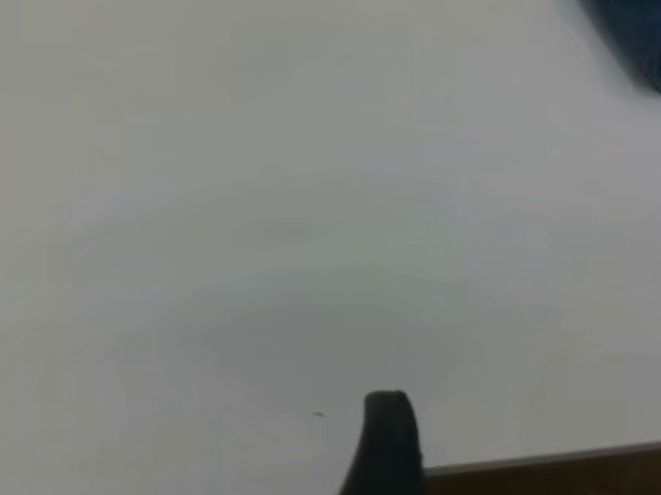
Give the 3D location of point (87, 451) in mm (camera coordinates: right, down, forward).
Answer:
(-124, 104, 385)

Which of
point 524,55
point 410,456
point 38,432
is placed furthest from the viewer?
point 524,55

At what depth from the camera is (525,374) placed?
406mm

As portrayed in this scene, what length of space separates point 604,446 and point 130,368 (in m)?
0.25

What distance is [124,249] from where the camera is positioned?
0.45 m

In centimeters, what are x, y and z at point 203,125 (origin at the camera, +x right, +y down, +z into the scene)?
(-8.3, -8.0, 50.1)

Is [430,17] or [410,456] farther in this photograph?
[430,17]

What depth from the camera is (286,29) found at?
0.55 m

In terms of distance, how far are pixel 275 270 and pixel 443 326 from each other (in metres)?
0.10

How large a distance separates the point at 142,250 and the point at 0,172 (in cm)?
11.1

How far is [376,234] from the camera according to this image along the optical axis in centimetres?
45.7

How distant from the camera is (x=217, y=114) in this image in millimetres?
506

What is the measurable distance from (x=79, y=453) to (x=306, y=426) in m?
0.12

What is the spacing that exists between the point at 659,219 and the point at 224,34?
1.032 ft

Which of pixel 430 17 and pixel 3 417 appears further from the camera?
pixel 430 17

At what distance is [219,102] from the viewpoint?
0.51m

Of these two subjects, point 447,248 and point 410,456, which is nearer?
point 410,456

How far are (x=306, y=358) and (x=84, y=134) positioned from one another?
214 millimetres

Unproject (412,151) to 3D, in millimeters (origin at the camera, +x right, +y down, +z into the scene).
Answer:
(53, -62, 494)

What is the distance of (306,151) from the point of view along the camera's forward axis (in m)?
0.49

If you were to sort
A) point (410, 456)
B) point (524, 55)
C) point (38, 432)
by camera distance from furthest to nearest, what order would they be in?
point (524, 55) > point (38, 432) > point (410, 456)

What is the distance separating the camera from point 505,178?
481mm

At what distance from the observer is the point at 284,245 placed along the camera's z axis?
453 millimetres
